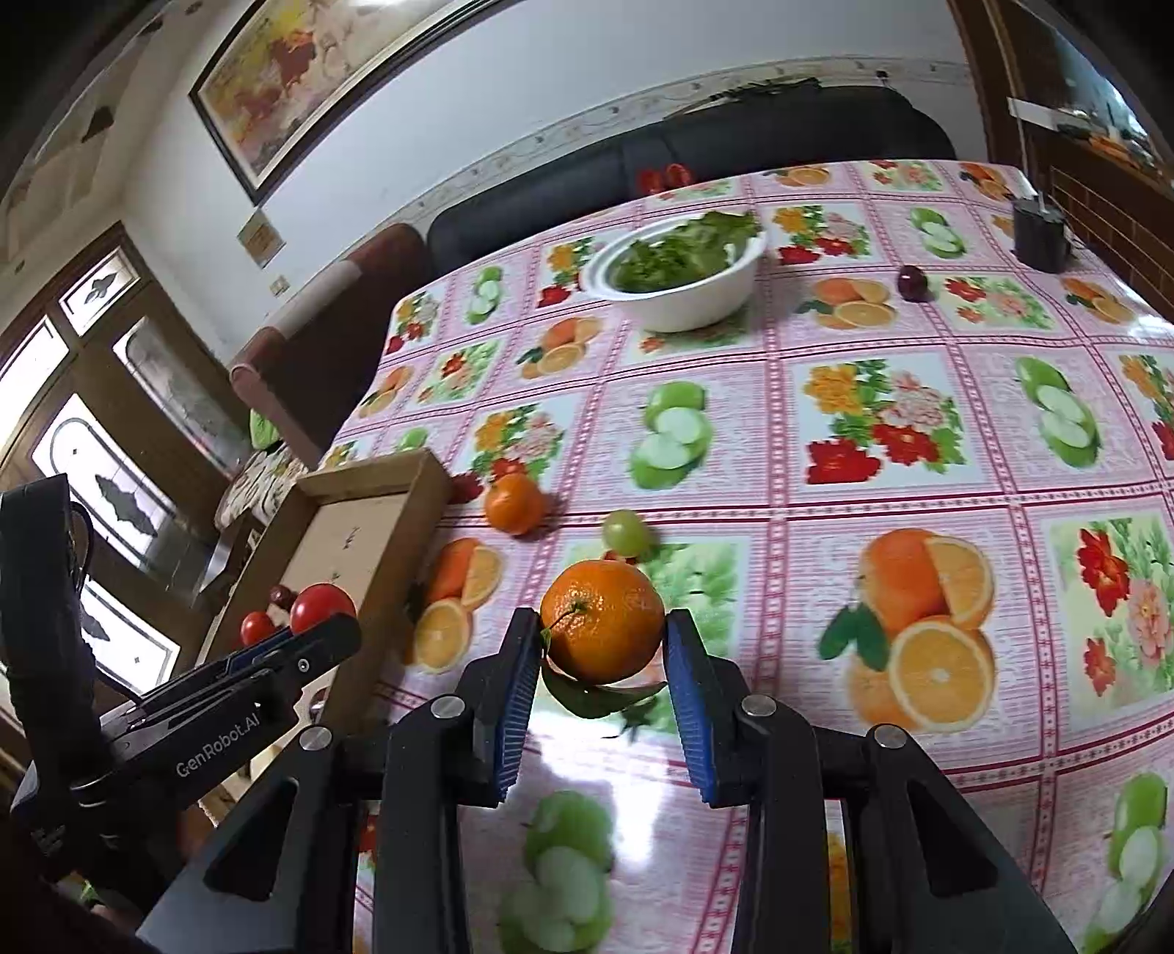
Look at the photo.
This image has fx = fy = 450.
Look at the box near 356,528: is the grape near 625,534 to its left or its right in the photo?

right

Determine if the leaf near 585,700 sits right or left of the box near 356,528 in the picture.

right

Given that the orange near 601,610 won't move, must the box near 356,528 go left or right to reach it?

right

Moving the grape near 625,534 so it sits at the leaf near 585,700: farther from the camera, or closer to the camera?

closer

